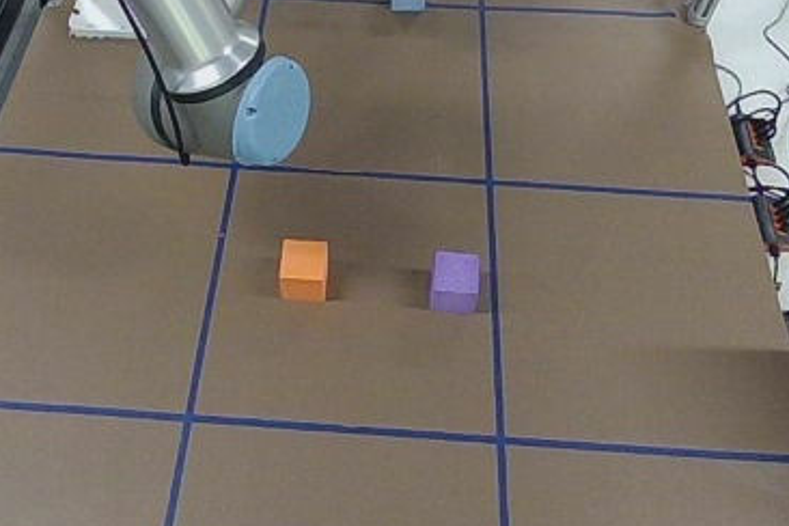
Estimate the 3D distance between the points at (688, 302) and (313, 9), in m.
0.800
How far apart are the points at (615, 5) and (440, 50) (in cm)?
34.5
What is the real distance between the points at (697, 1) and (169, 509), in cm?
118.7
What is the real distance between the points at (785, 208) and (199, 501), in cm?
99.6
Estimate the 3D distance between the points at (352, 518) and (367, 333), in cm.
24.2
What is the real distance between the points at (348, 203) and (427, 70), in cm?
30.9
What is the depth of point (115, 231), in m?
1.177
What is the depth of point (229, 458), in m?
0.990
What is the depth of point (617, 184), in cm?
123.0
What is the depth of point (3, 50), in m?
2.535
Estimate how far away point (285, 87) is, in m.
0.837
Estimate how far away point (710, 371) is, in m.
1.056
